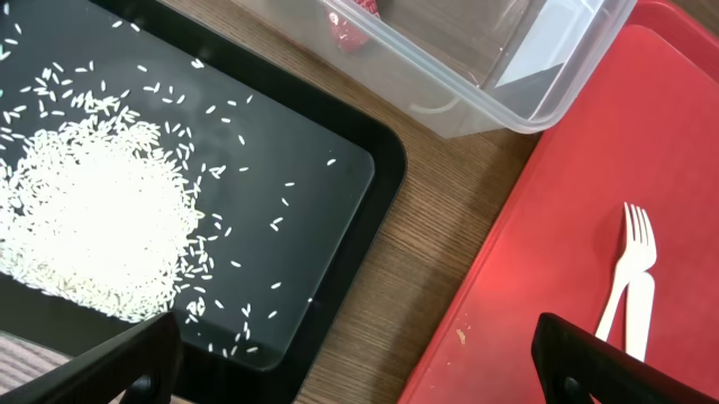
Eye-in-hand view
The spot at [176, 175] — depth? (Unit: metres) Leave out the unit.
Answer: 0.228
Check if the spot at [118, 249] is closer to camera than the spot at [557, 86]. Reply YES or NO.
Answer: NO
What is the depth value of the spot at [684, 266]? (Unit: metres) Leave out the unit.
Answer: 0.300
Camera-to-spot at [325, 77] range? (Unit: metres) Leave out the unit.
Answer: 0.247
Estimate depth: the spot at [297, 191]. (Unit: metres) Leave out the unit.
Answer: 0.242
